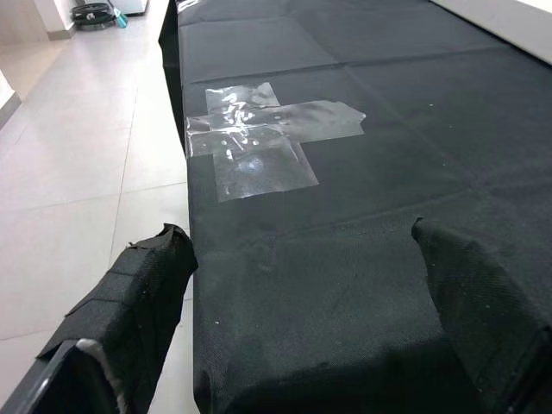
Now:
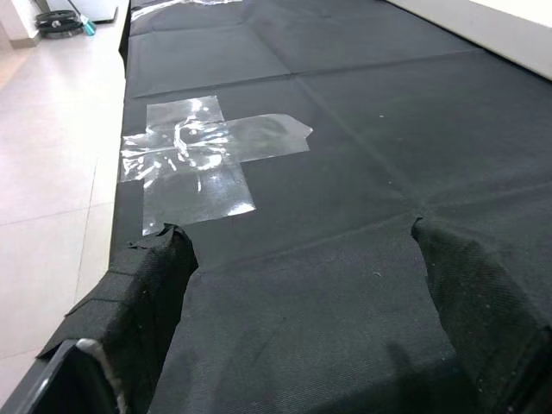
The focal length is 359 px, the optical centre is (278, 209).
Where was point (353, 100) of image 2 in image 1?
[402, 89]
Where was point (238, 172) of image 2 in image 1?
[299, 151]
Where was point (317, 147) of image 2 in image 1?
[371, 131]
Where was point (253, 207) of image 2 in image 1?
[316, 182]
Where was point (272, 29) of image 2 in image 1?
[316, 21]
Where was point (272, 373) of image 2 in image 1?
[348, 320]
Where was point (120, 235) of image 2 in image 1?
[196, 202]
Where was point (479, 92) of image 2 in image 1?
[528, 84]
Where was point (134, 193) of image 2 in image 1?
[205, 166]
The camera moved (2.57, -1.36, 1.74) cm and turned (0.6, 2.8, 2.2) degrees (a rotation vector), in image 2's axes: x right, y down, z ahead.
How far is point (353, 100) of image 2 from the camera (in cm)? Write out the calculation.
Match in image 1: (402, 89)
Lens distortion: small
Without the rotation = (402, 89) rotated by (-0.6, -2.8, -2.2) degrees = (378, 91)
Disparity in x = 378 - 353 = 25 px
Pixels from centre = 378 - 278 = 100 px
Depth = (focal length * move right - pixels from centre * move ahead) / disparity = (359 * 2.57 - 100 * 1.74) / 25 = (922.63 - 174) / 25 = 748.63 / 25 = 29.9 cm
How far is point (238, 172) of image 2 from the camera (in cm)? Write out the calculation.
Match in image 1: (299, 151)
Lens distortion: small
Without the rotation = (299, 151) rotated by (-0.6, -2.8, -2.2) degrees = (279, 155)
Disparity in x = 279 - 238 = 41 px
Pixels from centre = 279 - 278 = 1 px
Depth = (focal length * move right - pixels from centre * move ahead) / disparity = (359 * 2.57 - 1 * 1.74) / 41 = (922.63 - 1.74) / 41 = 920.89 / 41 = 22.5 cm
